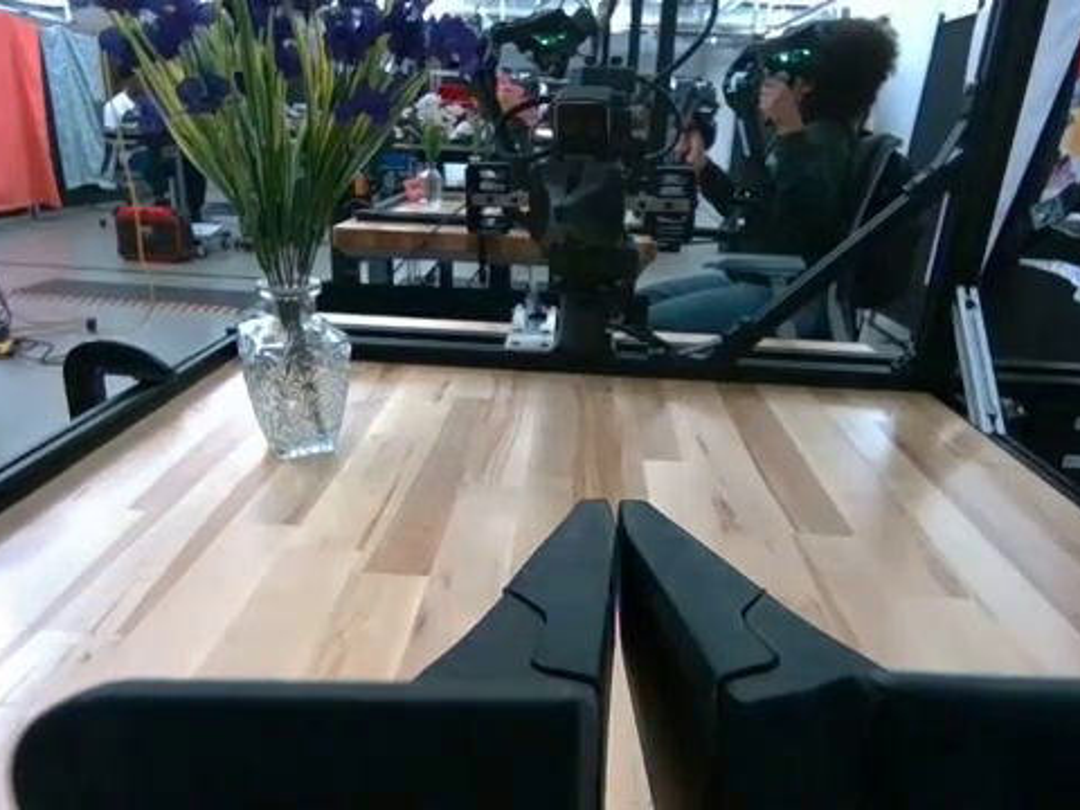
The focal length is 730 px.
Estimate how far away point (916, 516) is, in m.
0.502
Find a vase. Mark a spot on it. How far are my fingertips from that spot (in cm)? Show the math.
Where the fingertips would meet: at (621, 538), depth ~ 11.0 cm
Vase: at (291, 340), depth ~ 51.4 cm
Forward = object depth - fingertip depth = 51.4 - 11.0 = 40.4 cm
Right of the fingertips ~ -19.5 cm
Down from the fingertips ~ -6.9 cm
Straight-line distance = sqrt(forward**2 + right**2 + down**2) = sqrt(40.4**2 + (-19.5)**2 + (-6.9)**2) = 45.4 cm
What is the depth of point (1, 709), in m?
0.305
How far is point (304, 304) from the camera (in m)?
0.513
